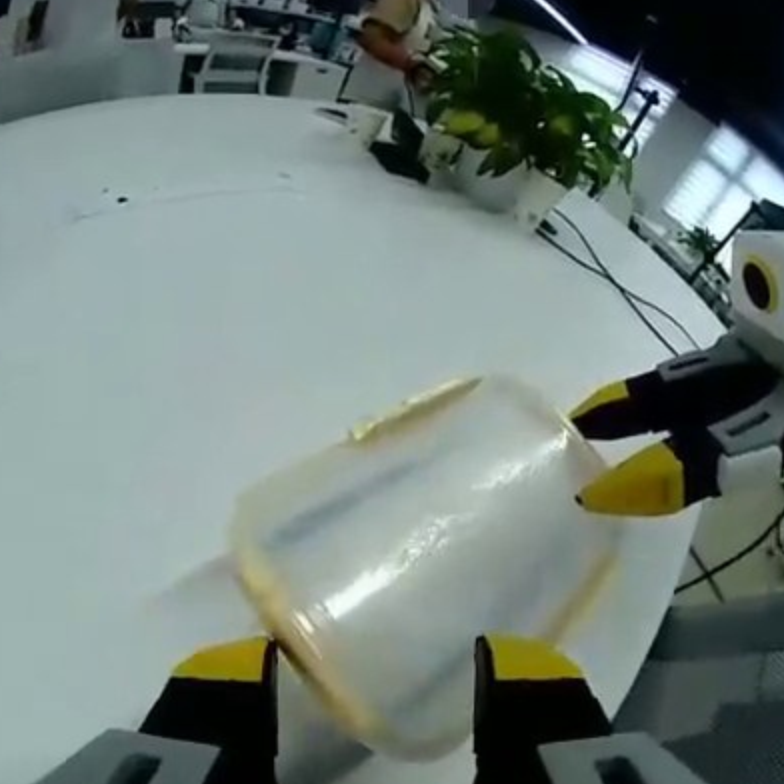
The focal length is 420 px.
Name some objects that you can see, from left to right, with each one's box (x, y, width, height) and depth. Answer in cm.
- green potted plant: [514, 66, 118, 164], 48.0 cm
- green potted plant: [676, 226, 44, 42], 245.5 cm

